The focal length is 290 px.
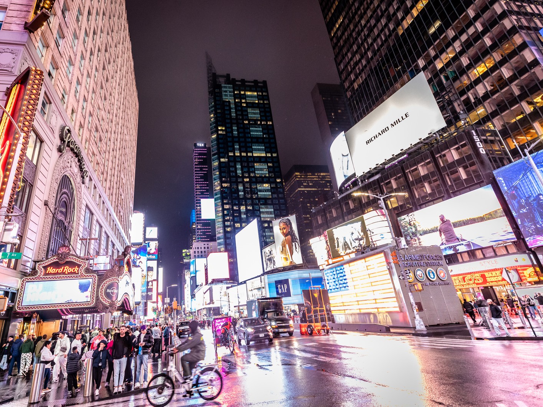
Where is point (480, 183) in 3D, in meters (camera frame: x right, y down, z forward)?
(31.70, -2.98, 45.43)

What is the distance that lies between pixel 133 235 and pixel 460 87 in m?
78.4

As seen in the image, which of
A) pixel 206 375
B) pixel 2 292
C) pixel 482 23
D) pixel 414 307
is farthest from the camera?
pixel 482 23

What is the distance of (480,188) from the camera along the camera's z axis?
43332mm

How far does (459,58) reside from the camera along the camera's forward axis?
55.2 meters

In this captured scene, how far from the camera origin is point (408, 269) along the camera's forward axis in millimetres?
23908

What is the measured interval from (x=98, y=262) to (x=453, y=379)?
28.8 meters

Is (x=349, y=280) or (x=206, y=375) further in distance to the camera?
(x=349, y=280)

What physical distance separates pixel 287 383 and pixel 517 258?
150ft

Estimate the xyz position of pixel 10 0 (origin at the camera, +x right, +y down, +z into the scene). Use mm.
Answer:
(-20628, -16023, 21848)

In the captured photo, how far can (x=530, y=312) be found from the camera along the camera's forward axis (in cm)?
2715

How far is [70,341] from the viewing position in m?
17.2

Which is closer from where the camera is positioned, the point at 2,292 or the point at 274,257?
the point at 2,292

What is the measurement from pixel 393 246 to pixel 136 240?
65.2 meters

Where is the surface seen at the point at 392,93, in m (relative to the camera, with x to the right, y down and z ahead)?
(28.82, -26.43, 70.65)

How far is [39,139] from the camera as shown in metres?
21.6

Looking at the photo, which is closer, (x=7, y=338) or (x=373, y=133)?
(x=7, y=338)

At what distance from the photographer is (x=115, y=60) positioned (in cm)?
5027

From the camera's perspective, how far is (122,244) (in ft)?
191

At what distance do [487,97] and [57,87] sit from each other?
61.9 meters

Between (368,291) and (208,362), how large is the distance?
1635 centimetres

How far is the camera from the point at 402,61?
224ft

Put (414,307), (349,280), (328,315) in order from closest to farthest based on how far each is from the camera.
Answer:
(414,307), (349,280), (328,315)
